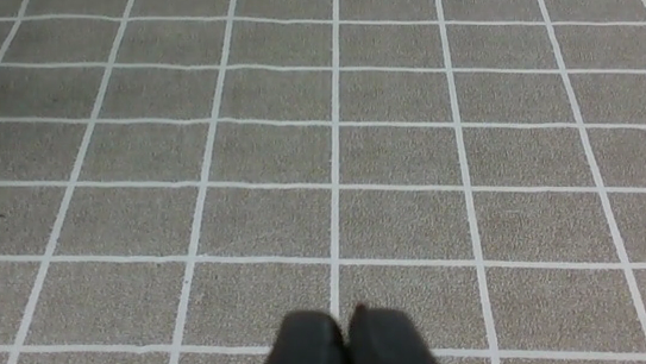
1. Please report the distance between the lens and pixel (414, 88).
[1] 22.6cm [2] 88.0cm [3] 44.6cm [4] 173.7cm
3
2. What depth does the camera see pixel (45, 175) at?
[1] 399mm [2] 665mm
1
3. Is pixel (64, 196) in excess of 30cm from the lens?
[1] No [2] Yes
2
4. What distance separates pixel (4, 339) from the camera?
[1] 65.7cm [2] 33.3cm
2
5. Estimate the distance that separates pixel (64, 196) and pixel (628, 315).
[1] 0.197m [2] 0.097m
1
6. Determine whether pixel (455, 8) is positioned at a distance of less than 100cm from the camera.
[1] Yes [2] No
1
